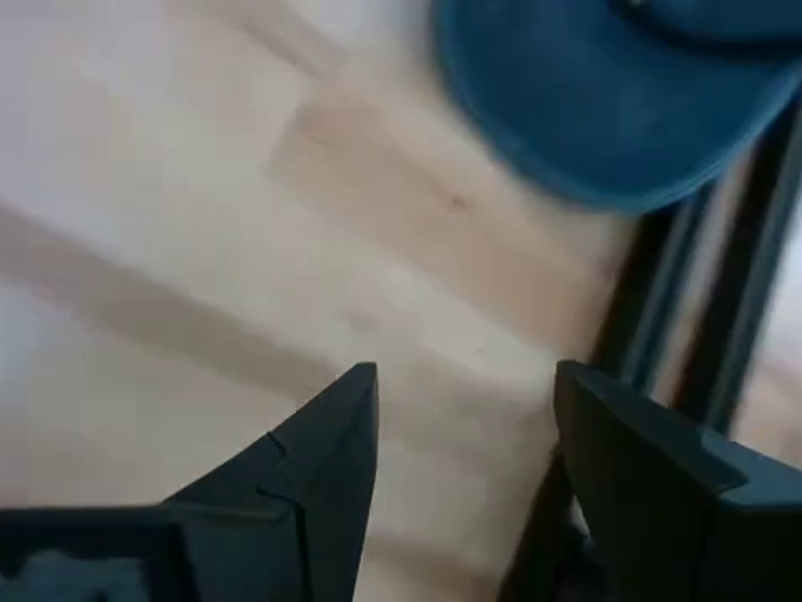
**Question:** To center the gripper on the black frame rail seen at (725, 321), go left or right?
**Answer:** Right

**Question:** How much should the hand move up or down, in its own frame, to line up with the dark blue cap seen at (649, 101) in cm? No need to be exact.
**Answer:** Up 5 centimetres

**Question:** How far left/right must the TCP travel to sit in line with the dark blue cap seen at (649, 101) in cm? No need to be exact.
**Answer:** Right 9 centimetres

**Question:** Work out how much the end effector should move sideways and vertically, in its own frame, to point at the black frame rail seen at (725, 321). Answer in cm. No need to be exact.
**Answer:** Right 13 centimetres, then down 5 centimetres

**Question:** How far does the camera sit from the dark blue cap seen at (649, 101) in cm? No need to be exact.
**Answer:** 24 centimetres

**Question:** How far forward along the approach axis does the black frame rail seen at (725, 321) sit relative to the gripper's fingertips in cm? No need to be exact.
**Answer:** 15 centimetres

